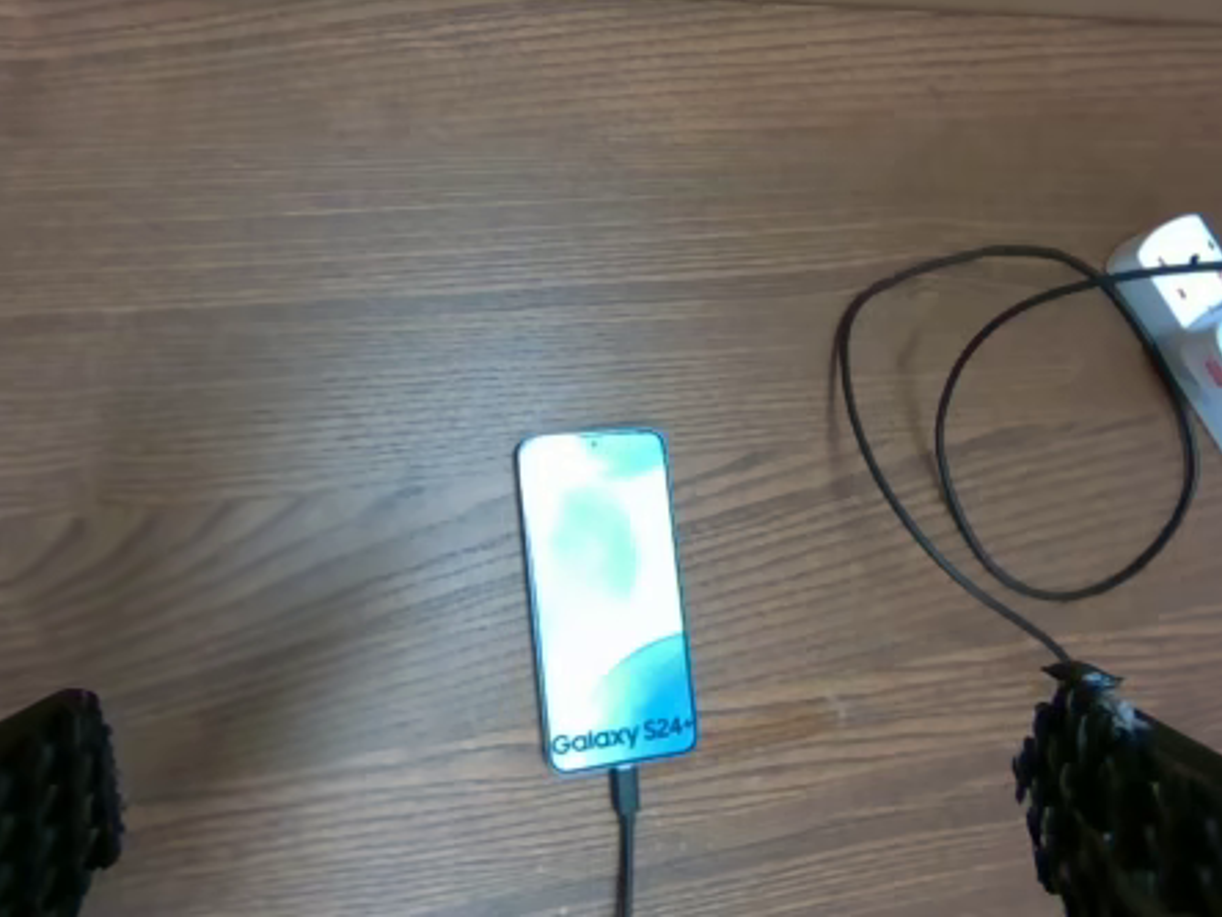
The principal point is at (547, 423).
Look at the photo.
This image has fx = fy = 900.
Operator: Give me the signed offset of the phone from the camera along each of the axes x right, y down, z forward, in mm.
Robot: (24, 25, 436)
